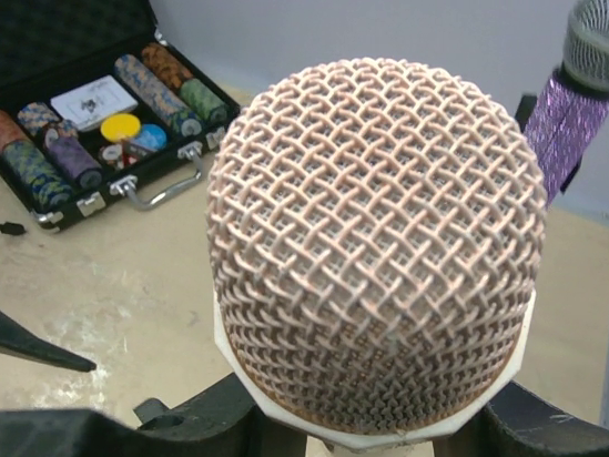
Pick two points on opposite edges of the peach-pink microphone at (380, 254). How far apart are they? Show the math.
Actual size ≈ 5.9 cm
Opposite edges: (256, 98), (492, 395)
Size in pixels = √((492 − 256)² + (395 − 98)²) = 379 px
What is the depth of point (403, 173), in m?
0.064
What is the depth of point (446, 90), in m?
0.071
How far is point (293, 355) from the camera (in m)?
0.066
